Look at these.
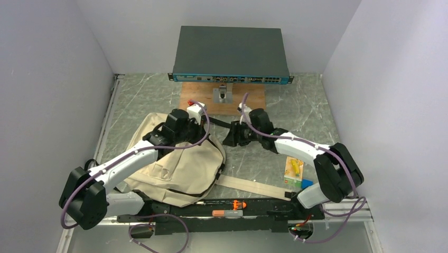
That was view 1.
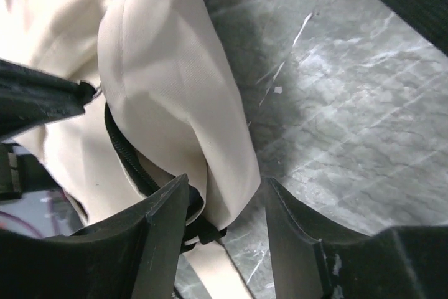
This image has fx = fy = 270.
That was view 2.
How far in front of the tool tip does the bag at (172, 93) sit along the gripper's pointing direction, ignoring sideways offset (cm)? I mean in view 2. 5.1 cm
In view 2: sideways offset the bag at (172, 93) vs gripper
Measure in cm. Left by 3.3 cm
